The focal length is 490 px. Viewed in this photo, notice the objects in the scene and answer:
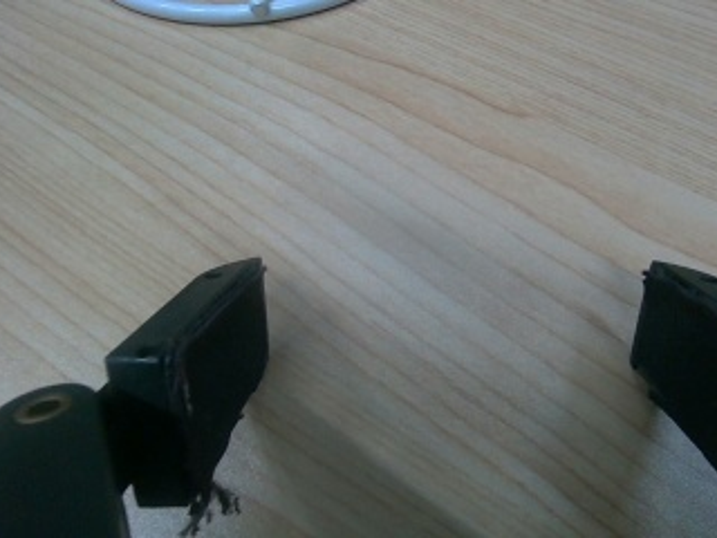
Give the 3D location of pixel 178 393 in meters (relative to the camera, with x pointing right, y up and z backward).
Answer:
(-0.025, -0.017, -0.069)

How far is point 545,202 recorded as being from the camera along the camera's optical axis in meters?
0.145

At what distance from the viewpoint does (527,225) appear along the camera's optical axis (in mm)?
142

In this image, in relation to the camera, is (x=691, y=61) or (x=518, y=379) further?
(x=691, y=61)

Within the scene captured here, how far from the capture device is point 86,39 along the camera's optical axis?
201 mm

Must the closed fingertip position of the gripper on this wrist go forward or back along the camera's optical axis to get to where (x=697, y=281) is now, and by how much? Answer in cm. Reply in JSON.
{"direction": "back", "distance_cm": 3.0}

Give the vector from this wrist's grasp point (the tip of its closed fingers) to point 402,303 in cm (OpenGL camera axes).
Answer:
(-0.7, -0.3, -2.6)

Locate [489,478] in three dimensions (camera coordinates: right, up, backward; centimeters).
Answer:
(3.2, -5.1, -11.6)

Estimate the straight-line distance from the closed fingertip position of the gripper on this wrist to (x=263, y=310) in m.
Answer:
0.039

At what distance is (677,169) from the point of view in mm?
144

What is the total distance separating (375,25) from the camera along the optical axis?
186 mm

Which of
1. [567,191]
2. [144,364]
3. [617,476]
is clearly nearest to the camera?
[144,364]

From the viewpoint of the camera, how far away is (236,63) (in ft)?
0.607

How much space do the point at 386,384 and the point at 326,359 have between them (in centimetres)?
1.8

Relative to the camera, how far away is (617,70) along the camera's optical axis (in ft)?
0.537

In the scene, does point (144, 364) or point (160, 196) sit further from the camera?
point (160, 196)

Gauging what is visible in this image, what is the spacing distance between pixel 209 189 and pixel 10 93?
0.314 ft

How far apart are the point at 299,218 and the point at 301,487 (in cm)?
7.6

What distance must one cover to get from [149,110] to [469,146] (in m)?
0.114

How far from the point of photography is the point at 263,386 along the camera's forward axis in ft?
0.435

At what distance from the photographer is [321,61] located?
0.593 ft

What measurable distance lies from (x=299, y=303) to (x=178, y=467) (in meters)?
0.071

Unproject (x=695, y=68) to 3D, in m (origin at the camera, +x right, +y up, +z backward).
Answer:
(0.119, 0.071, -0.160)

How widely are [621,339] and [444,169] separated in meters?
0.073

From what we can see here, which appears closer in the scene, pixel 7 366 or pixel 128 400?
pixel 128 400

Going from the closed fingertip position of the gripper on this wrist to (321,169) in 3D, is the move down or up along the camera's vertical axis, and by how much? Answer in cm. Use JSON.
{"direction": "up", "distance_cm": 3.9}

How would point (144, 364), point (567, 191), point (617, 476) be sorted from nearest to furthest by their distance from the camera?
point (144, 364) < point (617, 476) < point (567, 191)
